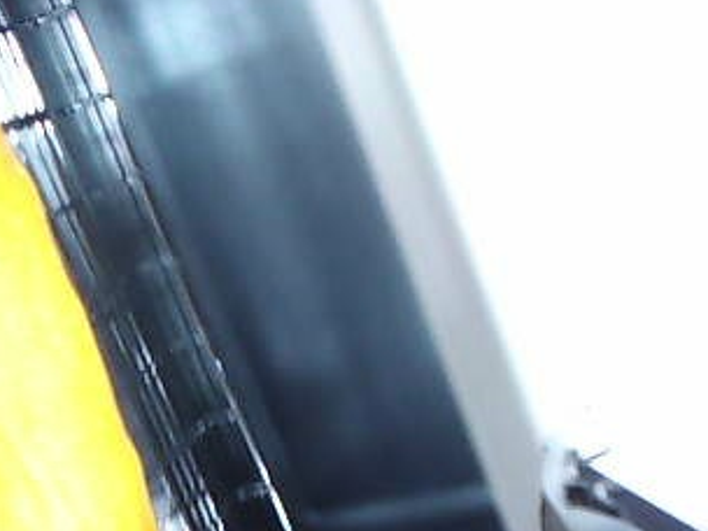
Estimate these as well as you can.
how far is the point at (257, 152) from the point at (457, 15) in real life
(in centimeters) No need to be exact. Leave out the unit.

21

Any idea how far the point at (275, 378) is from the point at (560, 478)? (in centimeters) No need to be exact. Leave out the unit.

29

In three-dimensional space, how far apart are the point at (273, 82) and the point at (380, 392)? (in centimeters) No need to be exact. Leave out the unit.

12

